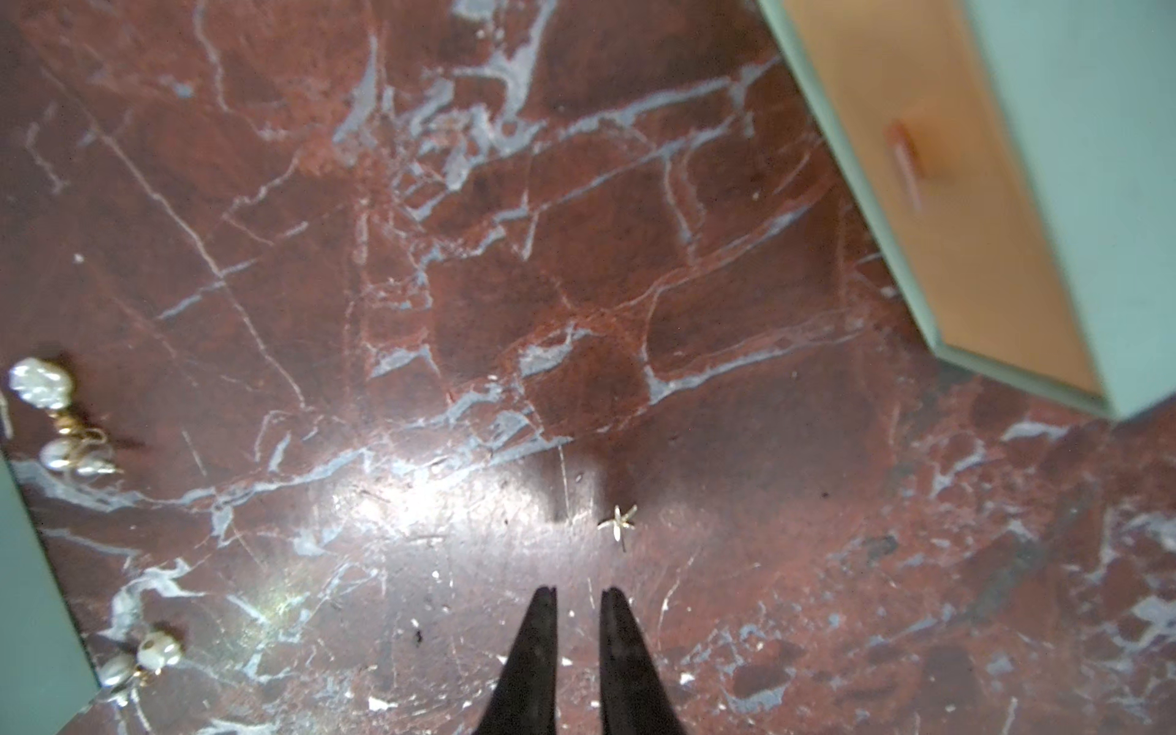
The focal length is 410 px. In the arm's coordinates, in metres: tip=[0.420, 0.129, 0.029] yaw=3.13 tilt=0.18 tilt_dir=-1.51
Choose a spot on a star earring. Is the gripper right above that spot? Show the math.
Star earring: pixel (617, 522)
Spot straight below the gripper: (578, 545)
Gap right in the image ~ 0.011 m
Gap up in the image ~ 0.007 m
Image right, in the arm's axes = (cos(yaw), sin(yaw)) = (cos(3.13), sin(3.13)) = (-1.000, 0.012)
Image up, in the arm's axes = (-sin(yaw), cos(yaw)) = (-0.012, -1.000)
Move = gap right * image right + gap up * image up = 0.011 * (-1.000, 0.012) + 0.007 * (-0.012, -1.000) = (-0.011, -0.007) m
Target = tip + move = (0.420, 0.129) + (-0.011, -0.007) = (0.409, 0.122) m
Distance to move = sqrt((-0.011)**2 + (-0.007)**2) = 0.013 m
Lined up (within 0.02 m)? 0.013 < 0.02, so yes
